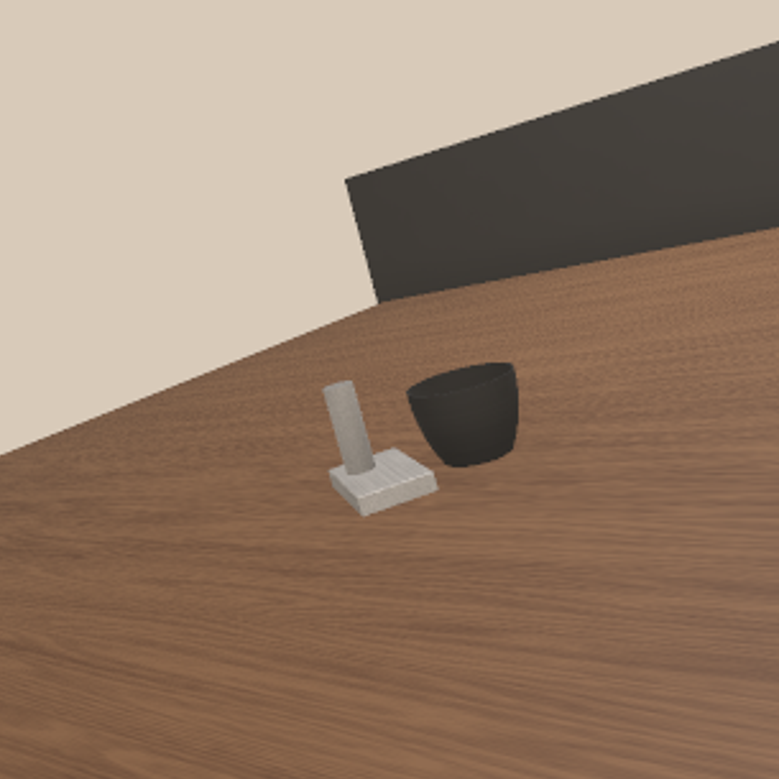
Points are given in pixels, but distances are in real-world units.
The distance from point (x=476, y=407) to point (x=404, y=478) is 0.048 m.
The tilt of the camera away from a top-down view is 79 degrees.
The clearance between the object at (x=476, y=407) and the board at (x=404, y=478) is 0.011 m.
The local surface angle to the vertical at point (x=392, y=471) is 89 degrees.
